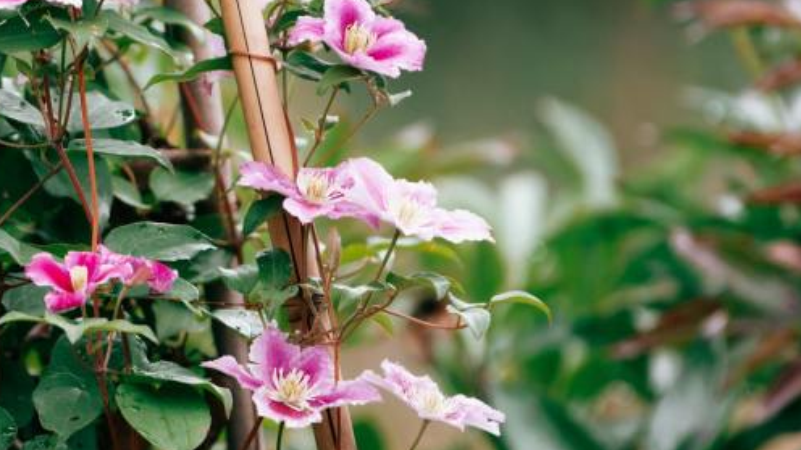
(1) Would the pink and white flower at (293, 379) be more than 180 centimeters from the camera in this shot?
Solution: No.
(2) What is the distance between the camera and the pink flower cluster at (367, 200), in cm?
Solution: ~112.0 centimeters.
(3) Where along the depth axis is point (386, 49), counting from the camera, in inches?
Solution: ~45.2 inches.
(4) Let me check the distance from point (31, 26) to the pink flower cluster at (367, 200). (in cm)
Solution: ~18.7 centimeters.
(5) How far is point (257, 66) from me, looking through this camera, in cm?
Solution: ~117.8 centimeters.
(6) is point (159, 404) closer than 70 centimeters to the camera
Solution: No.
